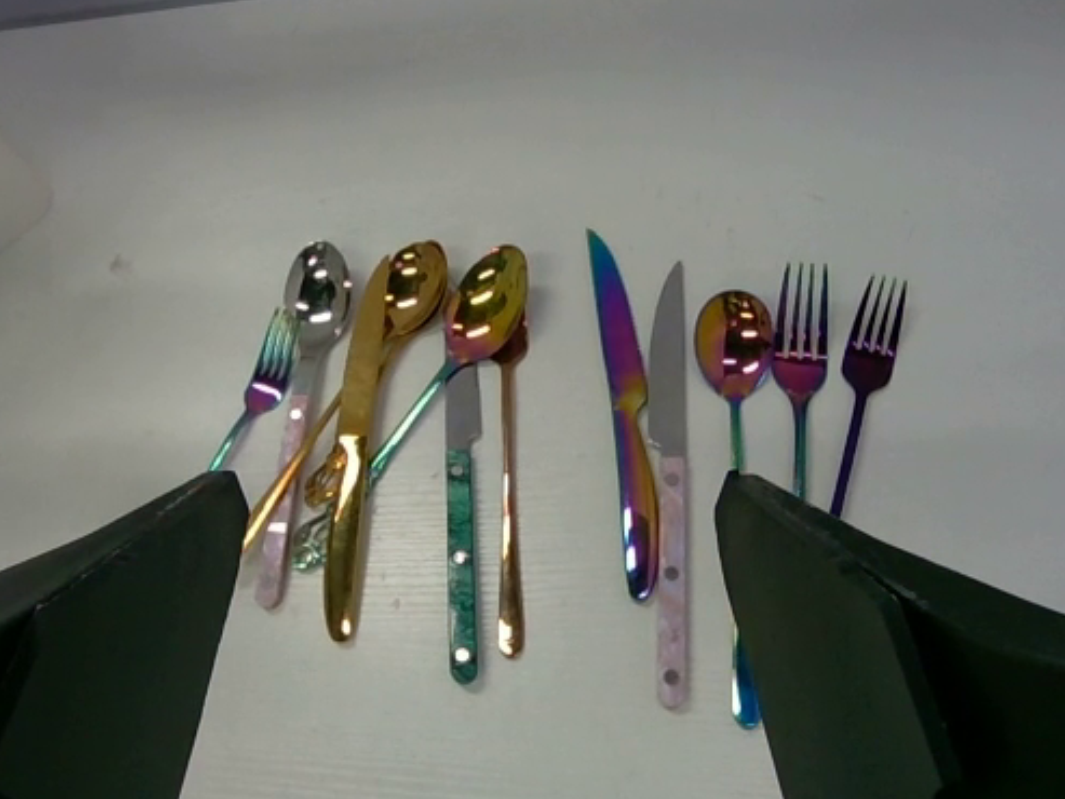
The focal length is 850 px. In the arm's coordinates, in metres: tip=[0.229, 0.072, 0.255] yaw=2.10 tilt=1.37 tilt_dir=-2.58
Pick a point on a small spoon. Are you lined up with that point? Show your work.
Small spoon: pixel (733, 333)
Where the gripper would land if lowered vertically: (587, 703)
Error right in the image ≈ 0.085 m
Error up in the image ≈ 0.168 m
Image right, in the arm's axes = (cos(yaw), sin(yaw)) = (cos(2.10), sin(2.10)) = (-0.505, 0.863)
Image up, in the arm's axes = (-sin(yaw), cos(yaw)) = (-0.863, -0.505)
Move = error right * image right + error up * image up = 0.085 * (-0.505, 0.863) + 0.168 * (-0.863, -0.505) = (-0.188, -0.011) m
Goal = tip + move = (0.229, 0.072) + (-0.188, -0.011) = (0.041, 0.061) m
Distance to move = sqrt((-0.188)^2 + (-0.011)^2) = 0.188 m
Lined up (within 0.02 m)? 0.188 >= 0.02, so no
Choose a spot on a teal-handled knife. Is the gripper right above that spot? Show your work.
Teal-handled knife: pixel (465, 398)
Where the gripper would land if lowered vertically: (587, 703)
Error right in the image ≈ -0.055 m
Error up in the image ≈ 0.155 m
Image right, in the arm's axes = (cos(yaw), sin(yaw)) = (cos(2.10), sin(2.10)) = (-0.505, 0.863)
Image up, in the arm's axes = (-sin(yaw), cos(yaw)) = (-0.863, -0.505)
Move = error right * image right + error up * image up = -0.055 * (-0.505, 0.863) + 0.155 * (-0.863, -0.505) = (-0.106, -0.126) m
Goal = tip + move = (0.229, 0.072) + (-0.106, -0.126) = (0.123, -0.054) m
Distance to move = sqrt((-0.106)^2 + (-0.126)^2) = 0.165 m
Lined up (within 0.02 m)? 0.165 >= 0.02, so no
